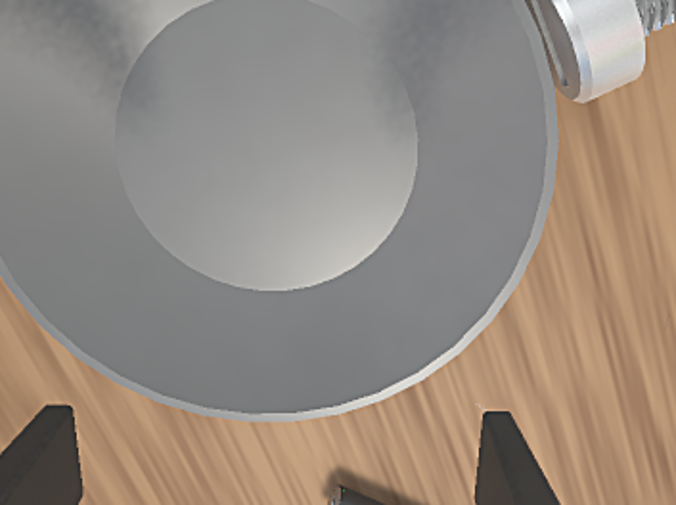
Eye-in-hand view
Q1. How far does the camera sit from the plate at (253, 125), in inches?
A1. Looks like 6.9 inches.

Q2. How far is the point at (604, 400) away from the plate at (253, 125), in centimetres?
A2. roughly 15.7 centimetres

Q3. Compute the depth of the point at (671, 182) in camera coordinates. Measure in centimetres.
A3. About 18.5 centimetres.

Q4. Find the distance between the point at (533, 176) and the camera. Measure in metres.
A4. Depth: 0.162 metres.

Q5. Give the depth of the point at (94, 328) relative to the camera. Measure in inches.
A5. The camera is 7.2 inches from the point at (94, 328).

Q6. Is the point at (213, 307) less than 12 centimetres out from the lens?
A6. nope

